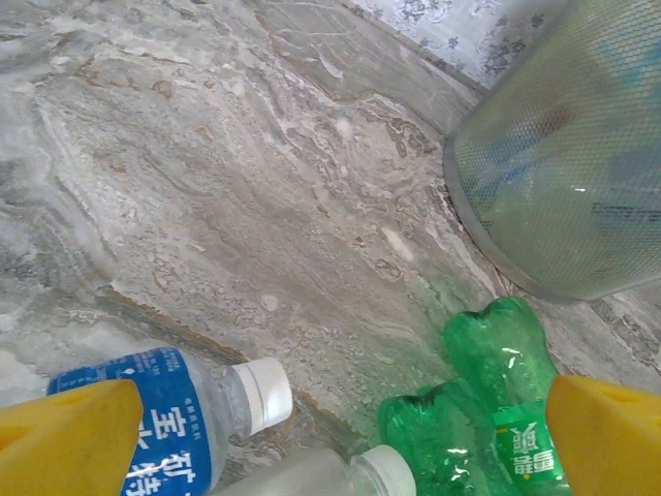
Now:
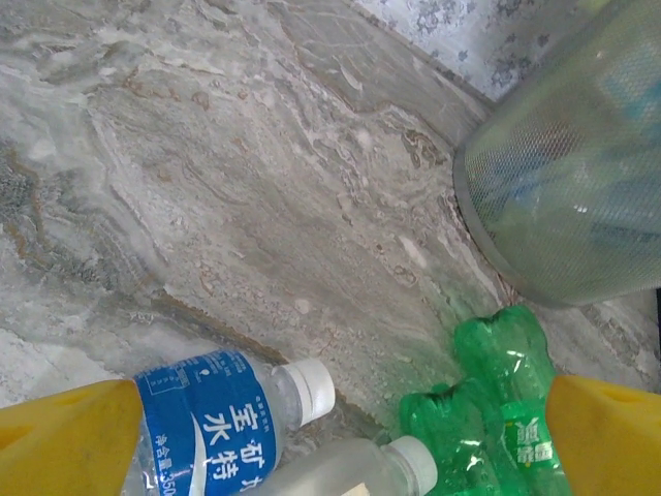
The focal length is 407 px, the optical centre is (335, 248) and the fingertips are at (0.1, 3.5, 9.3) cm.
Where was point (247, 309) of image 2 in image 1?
[205, 307]
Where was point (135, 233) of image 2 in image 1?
[81, 225]
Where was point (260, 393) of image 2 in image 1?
[192, 394]
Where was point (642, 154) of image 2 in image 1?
[643, 121]
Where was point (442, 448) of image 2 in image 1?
[422, 459]
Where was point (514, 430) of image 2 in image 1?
[510, 437]
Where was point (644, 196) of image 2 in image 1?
[648, 169]
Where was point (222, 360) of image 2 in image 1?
[153, 357]
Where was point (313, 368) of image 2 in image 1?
[266, 368]
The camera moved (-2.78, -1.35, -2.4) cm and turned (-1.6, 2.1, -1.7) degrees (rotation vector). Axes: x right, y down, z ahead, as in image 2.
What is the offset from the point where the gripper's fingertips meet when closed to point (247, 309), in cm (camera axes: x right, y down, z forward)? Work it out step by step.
In image 1: (205, 307)
Lens distortion: small
Corrected for the turn = (205, 307) rotated by (1.6, -2.1, 1.7) degrees = (187, 292)
Shift in x = 187 - 247 = -60 px
Pixels from centre = 187 - 335 = -148 px
Depth = (focal length * move right - pixels from centre * move ahead) / shift = (407 * (-2.78) - (-148) * (-2.4)) / (-60) = (-1131.46 - 355.2) / (-60) = -1486.66 / (-60) = 24.8 cm
Right of the camera = (x - centre x) * depth / focal length = (247 - 335) * 24.8 / 407 = -5.4 cm
Down from the camera = (y - centre y) * depth / focal length = (309 - 248) * 24.8 / 407 = 3.7 cm
Offset = (right, down, depth) - fingertips = (-5.4, 3.7, 24.8) - (0.1, 3.5, 9.3) = (-5.5, 0.2, 15.5) cm
Would closing now pinch that exact spot? no
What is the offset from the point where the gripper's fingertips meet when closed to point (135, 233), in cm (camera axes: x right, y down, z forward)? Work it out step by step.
In image 1: (81, 225)
Lens distortion: small
Corrected for the turn = (81, 225) rotated by (1.6, -2.1, 1.7) degrees = (60, 205)
Shift in x = 60 - 135 = -75 px
Pixels from centre = 60 - 335 = -275 px
Depth = (focal length * move right - pixels from centre * move ahead) / shift = (407 * (-2.78) - (-275) * (-2.4)) / (-75) = (-1131.46 - 660) / (-75) = -1791.46 / (-75) = 23.9 cm
Right of the camera = (x - centre x) * depth / focal length = (135 - 335) * 23.9 / 407 = -11.7 cm
Down from the camera = (y - centre y) * depth / focal length = (233 - 248) * 23.9 / 407 = -0.9 cm
Offset = (right, down, depth) - fingertips = (-11.7, -0.9, 23.9) - (0.1, 3.5, 9.3) = (-11.8, -4.4, 14.6) cm
Would closing now pinch that exact spot? no
